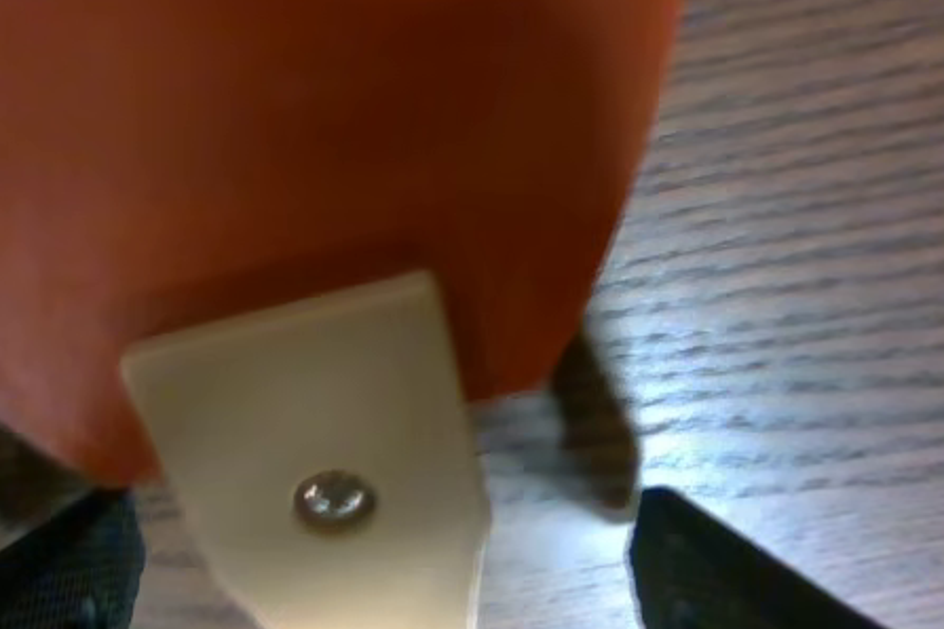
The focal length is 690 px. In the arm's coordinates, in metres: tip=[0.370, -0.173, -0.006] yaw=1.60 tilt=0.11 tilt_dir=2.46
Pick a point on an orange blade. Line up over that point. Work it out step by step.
Orange blade: at (201, 127)
Spot straight below the gripper: (381, 521)
Offset right in the image ≈ -0.017 m
Offset up in the image ≈ 0.056 m
Image right, in the arm's axes = (cos(yaw), sin(yaw)) = (cos(1.60), sin(1.60)) = (-0.029, 1.000)
Image up, in the arm's axes = (-sin(yaw), cos(yaw)) = (-1.000, -0.029)
Move = offset right · image right + offset up · image up = -0.017 · (-0.029, 1.000) + 0.056 · (-1.000, -0.029) = (-0.056, -0.019) m
Target = tip + move = (0.370, -0.173) + (-0.056, -0.019) = (0.314, -0.192) m
Distance to move = √((-0.056)² + (-0.019)²) = 0.059 m
Lined up before moving (within 0.02 m)? 0.059 ≥ 0.02, so no
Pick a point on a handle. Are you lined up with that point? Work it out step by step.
Handle: at (328, 463)
Spot straight below the gripper: (381, 521)
Offset right in the image ≈ -0.006 m
Offset up in the image ≈ 0.022 m
Image right, in the arm's axes = (cos(yaw), sin(yaw)) = (cos(1.60), sin(1.60)) = (-0.029, 1.000)
Image up, in the arm's axes = (-sin(yaw), cos(yaw)) = (-1.000, -0.029)
Move = offset right · image right + offset up · image up = -0.006 · (-0.029, 1.000) + 0.022 · (-1.000, -0.029) = (-0.022, -0.007) m
Target = tip + move = (0.370, -0.173) + (-0.022, -0.007) = (0.348, -0.180) m
Distance to move = √((-0.022)² + (-0.007)²) = 0.023 m
Lined up (within 0.02 m)? 0.023 ≥ 0.02, so no
